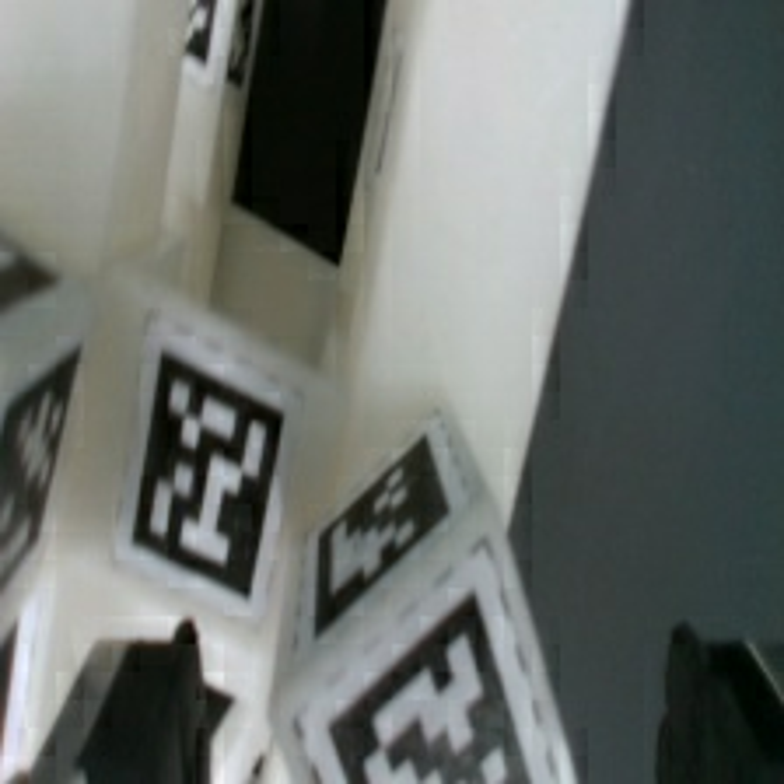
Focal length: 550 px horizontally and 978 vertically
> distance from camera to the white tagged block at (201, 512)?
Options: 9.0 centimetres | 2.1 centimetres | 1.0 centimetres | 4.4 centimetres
9.0 centimetres
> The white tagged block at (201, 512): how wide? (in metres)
0.023 metres
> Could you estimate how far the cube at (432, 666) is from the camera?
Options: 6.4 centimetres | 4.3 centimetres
6.4 centimetres
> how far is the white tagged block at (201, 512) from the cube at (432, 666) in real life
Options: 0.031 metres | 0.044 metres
0.044 metres
